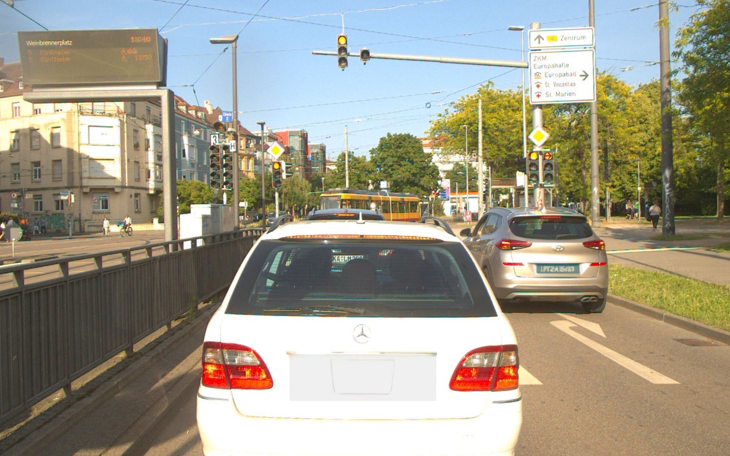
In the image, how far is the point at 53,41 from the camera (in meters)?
8.23

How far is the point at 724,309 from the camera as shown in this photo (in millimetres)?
10057

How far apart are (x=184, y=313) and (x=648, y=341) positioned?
567cm

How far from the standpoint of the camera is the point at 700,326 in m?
9.52

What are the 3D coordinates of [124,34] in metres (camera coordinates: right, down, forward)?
(-2.85, -2.19, 8.32)

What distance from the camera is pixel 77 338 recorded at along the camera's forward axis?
204 inches

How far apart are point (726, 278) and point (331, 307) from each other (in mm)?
12594

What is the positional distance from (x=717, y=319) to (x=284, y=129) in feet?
52.0

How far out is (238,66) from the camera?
13789 millimetres

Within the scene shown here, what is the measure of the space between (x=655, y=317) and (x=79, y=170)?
71548 mm

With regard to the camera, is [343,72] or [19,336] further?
[343,72]

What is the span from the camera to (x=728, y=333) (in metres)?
8.81

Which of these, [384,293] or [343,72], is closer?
[384,293]

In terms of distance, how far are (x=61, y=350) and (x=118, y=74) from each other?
4463 millimetres

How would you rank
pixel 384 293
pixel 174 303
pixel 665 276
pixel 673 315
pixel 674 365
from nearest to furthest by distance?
pixel 384 293 < pixel 674 365 < pixel 174 303 < pixel 673 315 < pixel 665 276

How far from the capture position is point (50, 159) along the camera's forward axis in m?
74.5

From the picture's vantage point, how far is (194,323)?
8511 millimetres

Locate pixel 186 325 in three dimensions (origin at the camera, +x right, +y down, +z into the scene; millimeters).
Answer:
(-2064, 1080, 8190)

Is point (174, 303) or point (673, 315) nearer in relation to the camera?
point (174, 303)

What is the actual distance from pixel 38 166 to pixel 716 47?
7086 cm

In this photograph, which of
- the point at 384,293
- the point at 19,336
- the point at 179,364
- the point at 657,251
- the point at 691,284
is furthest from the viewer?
the point at 657,251

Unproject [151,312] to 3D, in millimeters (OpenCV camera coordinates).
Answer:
(-2139, 804, 7069)

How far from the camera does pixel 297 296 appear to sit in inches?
140
